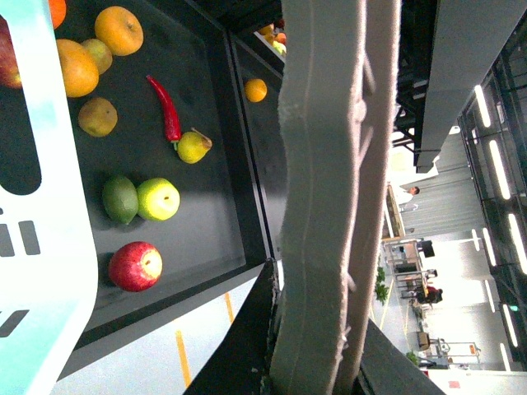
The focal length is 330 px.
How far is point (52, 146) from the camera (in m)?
0.202
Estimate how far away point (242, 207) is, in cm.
91.8
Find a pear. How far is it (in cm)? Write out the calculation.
Location: (193, 146)
Edge pixels: (181, 159), (202, 135)
Span in pixels = sqrt((202 - 181)**2 + (159 - 135)**2) = 32 px
Physical span ~ 7.2 cm
Distance from the camera = focal length * physical span / span in pixels = 330 * 7.2 / 32 = 74.2 cm
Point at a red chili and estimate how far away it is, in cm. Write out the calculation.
Location: (173, 127)
Edge pixels: (157, 81), (176, 142)
Span in pixels = sqrt((176 - 157)**2 + (142 - 81)**2) = 64 px
Physical span ~ 14.0 cm
Distance from the camera = focal length * physical span / span in pixels = 330 * 14.0 / 64 = 72.2 cm
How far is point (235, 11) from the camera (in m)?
0.995
